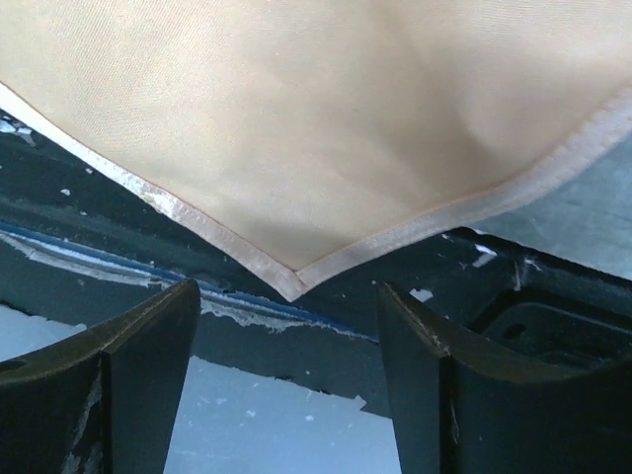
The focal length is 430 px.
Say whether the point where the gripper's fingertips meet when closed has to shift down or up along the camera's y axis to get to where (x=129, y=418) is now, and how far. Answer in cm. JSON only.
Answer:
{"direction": "down", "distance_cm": 2.1}

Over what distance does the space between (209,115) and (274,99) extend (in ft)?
0.070

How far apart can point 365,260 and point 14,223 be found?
141 millimetres

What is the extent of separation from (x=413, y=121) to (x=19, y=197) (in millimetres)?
147

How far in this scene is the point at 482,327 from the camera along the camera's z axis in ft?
0.575

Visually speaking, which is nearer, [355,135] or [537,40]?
[537,40]

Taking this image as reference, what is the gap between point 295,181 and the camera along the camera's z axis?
146 mm

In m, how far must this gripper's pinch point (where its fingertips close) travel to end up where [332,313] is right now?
0.042

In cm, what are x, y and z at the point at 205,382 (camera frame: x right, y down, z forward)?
(-5.9, 7.8, 22.7)

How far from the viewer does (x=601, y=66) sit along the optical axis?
0.114m

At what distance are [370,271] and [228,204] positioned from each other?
0.060 metres

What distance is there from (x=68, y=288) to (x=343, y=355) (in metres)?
0.127

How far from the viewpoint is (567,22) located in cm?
10.8

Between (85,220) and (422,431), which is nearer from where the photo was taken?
(422,431)

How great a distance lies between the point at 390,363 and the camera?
0.125 meters

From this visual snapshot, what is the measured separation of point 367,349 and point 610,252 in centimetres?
10.2

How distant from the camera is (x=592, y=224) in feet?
0.481

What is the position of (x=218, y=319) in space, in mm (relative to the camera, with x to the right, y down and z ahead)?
(-43, 37, 189)

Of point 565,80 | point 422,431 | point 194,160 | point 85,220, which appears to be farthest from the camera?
point 85,220

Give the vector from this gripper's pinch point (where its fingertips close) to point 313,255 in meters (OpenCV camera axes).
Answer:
(0.009, -0.011, 0.017)

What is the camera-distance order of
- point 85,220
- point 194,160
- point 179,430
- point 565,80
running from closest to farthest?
1. point 565,80
2. point 194,160
3. point 85,220
4. point 179,430

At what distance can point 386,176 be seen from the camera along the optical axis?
0.141 meters

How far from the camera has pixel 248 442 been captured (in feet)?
0.877

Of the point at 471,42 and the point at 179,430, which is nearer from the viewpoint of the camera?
the point at 471,42

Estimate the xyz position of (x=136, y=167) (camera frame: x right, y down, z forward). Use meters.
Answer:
(-0.062, -0.024, 0.146)

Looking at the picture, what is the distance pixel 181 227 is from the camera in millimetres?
163

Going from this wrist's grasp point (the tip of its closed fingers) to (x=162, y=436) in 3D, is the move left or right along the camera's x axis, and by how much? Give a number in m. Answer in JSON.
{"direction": "left", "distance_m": 0.031}
